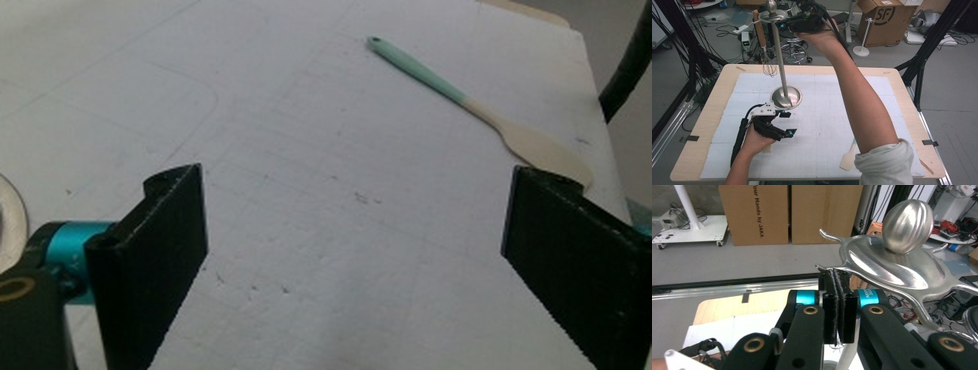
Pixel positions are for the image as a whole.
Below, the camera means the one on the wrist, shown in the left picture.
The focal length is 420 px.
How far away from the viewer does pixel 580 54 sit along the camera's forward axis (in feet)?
1.433

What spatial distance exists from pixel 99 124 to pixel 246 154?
0.301ft

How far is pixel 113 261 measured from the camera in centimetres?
6.4

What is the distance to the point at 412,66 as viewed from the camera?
0.345 m

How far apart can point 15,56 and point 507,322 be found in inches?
13.79

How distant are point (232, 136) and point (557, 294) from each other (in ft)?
0.693

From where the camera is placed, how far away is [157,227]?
7.6cm

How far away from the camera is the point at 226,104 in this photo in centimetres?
28.2

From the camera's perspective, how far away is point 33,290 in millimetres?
60

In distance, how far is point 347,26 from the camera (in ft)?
1.294

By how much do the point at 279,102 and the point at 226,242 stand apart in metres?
0.124

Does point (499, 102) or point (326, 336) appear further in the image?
point (499, 102)

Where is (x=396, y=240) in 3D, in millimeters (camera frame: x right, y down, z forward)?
(38, 30, 226)

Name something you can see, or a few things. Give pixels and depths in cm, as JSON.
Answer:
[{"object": "teal handle", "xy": [435, 77], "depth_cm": 33.8}]

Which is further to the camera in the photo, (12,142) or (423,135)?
(423,135)

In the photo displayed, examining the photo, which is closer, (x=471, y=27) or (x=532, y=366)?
(x=532, y=366)

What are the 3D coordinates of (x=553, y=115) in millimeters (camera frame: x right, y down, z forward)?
(186, -57, 342)

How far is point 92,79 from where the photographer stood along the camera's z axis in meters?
0.277
